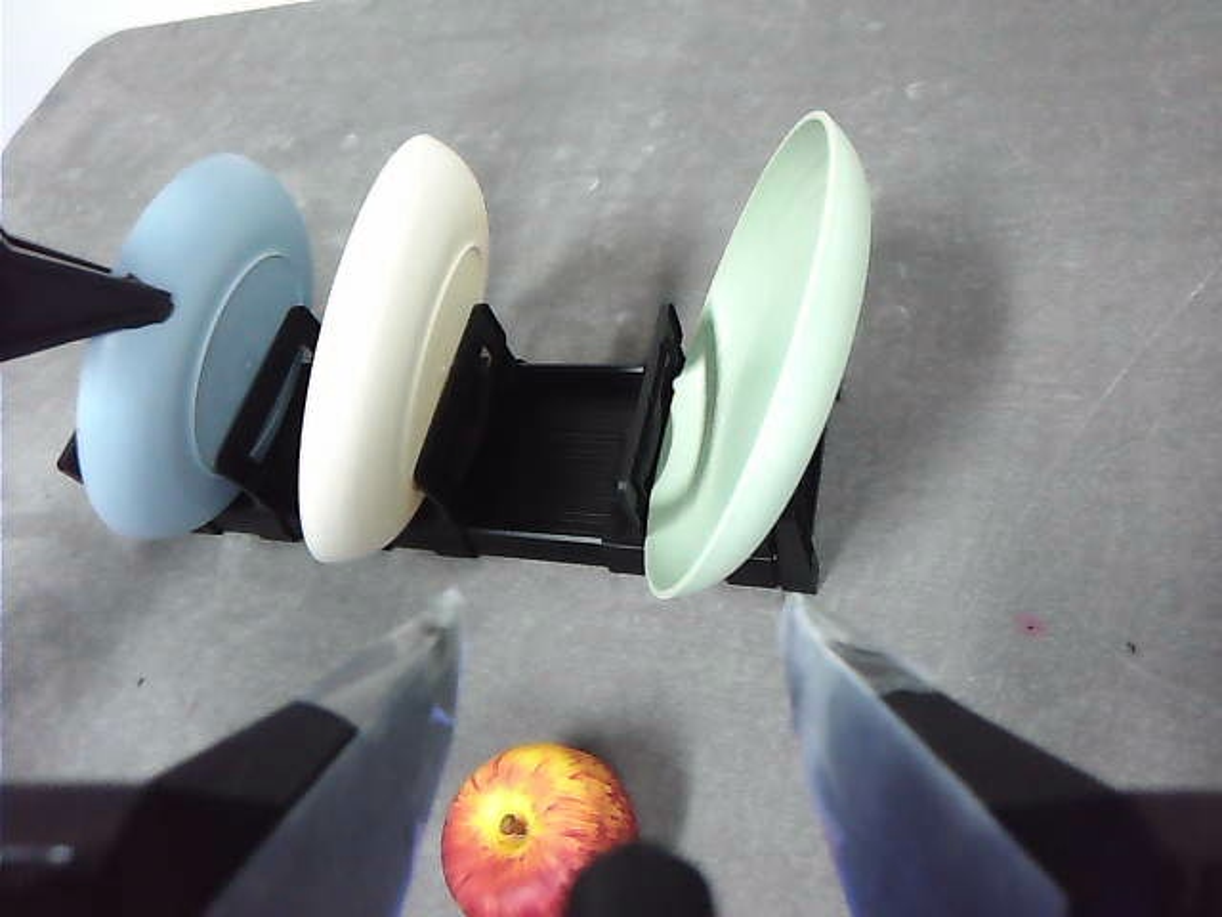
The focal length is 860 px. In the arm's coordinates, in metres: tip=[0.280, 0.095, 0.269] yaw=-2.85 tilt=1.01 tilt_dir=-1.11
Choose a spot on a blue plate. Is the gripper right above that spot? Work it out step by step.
Blue plate: at (218, 239)
Where the gripper would land: (785, 893)
Error right in the picture: about -0.211 m
Error up in the picture: about 0.243 m
Picture right, in the arm's axes = (cos(yaw), sin(yaw)) = (cos(-2.85), sin(-2.85)) = (-0.958, -0.287)
Picture up, in the arm's axes = (-sin(yaw), cos(yaw)) = (0.287, -0.958)
Move = error right * picture right + error up * picture up = -0.211 * (-0.958, -0.287) + 0.243 * (0.287, -0.958) = (0.272, -0.172) m
New position = tip + move = (0.280, 0.095) + (0.272, -0.172) = (0.552, -0.077) m
Length of the move = sqrt(0.272^2 + (-0.172)^2) = 0.322 m
Lined up (within 0.02 m)? 0.322 >= 0.02, so no
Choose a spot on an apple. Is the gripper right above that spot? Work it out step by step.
Apple: at (541, 810)
Where the gripper would land: (785, 893)
Error right in the picture: about -0.081 m
Error up in the picture: about 0.020 m
Picture right, in the arm's axes = (cos(yaw), sin(yaw)) = (cos(-2.85), sin(-2.85)) = (-0.958, -0.287)
Picture up, in the arm's axes = (-sin(yaw), cos(yaw)) = (0.287, -0.958)
Move = error right * picture right + error up * picture up = -0.081 * (-0.958, -0.287) + 0.020 * (0.287, -0.958) = (0.083, 0.004) m
New position = tip + move = (0.280, 0.095) + (0.083, 0.004) = (0.363, 0.099) m
Length of the move = sqrt(0.083^2 + 0.004^2) = 0.083 m
Lined up (within 0.02 m)? 0.083 >= 0.02, so no
